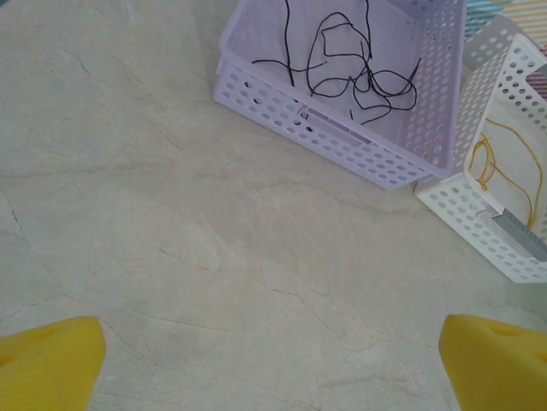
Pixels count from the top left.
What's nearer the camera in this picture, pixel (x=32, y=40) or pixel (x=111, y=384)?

pixel (x=111, y=384)

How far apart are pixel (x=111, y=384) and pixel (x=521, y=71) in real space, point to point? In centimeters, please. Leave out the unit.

65

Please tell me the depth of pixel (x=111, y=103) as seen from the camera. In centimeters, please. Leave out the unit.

31

